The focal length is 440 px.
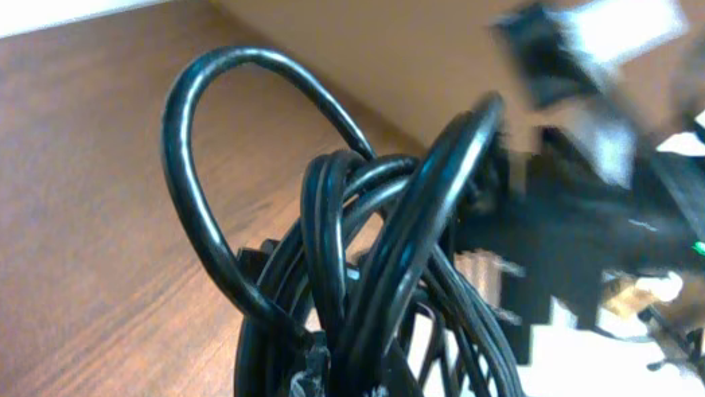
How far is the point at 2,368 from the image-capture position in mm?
351

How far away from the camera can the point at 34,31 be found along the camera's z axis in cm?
61.5

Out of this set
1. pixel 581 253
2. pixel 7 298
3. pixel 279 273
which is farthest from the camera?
pixel 7 298

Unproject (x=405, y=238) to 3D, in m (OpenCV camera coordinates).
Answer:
(0.011, 0.008, 0.086)

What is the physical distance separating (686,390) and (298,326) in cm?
278.8

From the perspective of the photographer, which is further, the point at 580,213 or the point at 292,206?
the point at 292,206

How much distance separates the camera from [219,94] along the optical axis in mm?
701

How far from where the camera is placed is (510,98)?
0.76 metres

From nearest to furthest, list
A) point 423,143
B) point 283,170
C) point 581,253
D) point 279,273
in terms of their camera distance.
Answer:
point 279,273
point 581,253
point 283,170
point 423,143

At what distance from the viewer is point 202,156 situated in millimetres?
596

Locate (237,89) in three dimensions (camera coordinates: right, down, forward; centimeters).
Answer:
(-19.1, -18.1, 73.0)

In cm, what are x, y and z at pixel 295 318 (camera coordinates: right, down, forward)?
(-1.4, 2.9, 10.4)

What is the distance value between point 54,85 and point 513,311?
2.062ft

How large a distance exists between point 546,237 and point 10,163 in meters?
0.54

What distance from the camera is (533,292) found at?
0.555ft

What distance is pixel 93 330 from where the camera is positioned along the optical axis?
0.40 metres

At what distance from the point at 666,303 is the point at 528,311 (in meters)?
2.87

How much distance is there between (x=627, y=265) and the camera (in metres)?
0.18

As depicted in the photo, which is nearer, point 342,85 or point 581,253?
point 581,253

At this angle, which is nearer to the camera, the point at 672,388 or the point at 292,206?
the point at 292,206

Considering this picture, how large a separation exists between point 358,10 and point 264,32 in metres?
0.22

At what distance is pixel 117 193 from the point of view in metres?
0.50

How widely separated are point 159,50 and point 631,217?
725mm
